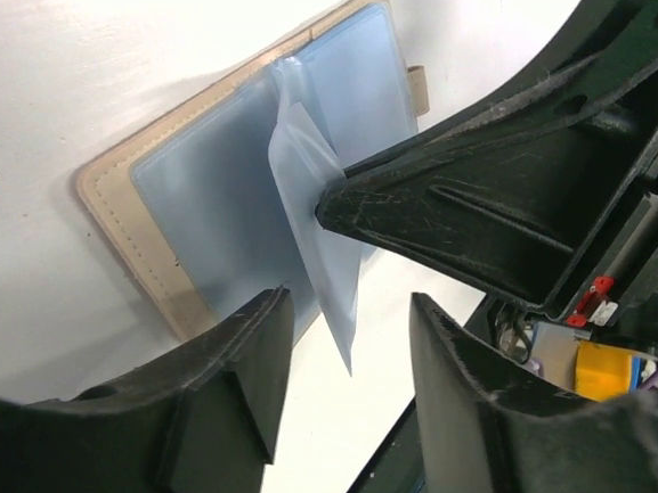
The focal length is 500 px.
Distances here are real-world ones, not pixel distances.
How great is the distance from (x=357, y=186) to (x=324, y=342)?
101mm

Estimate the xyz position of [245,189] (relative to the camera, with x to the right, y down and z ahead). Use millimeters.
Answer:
(-28, -20, 173)

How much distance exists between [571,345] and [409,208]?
71.7 cm

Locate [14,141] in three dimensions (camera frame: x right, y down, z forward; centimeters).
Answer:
(-7.1, -2.4, 11.7)

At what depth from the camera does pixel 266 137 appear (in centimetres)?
17.6

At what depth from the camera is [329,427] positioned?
24.2 centimetres

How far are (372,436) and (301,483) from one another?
0.061 m

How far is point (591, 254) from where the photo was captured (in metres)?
0.145

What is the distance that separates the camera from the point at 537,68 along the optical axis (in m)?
0.162

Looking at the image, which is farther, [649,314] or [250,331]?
[649,314]

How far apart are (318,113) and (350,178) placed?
4.7cm

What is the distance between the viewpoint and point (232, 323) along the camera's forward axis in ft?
0.368

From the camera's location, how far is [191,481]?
2.61 inches

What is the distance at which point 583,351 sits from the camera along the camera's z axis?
79.3 centimetres

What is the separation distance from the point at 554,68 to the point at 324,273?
0.103 metres

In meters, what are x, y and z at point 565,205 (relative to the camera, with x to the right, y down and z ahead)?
(0.073, -0.013, 0.147)

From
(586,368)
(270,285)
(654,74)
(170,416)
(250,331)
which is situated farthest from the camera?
(586,368)

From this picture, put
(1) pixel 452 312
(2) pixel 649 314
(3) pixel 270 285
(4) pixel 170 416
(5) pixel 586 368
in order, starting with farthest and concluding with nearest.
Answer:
(5) pixel 586 368, (2) pixel 649 314, (1) pixel 452 312, (3) pixel 270 285, (4) pixel 170 416

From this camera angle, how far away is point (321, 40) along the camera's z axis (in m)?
0.189

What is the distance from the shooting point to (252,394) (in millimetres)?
97

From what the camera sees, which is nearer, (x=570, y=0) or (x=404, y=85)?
(x=404, y=85)

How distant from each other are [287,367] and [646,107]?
123 millimetres

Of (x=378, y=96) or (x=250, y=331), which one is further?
(x=378, y=96)
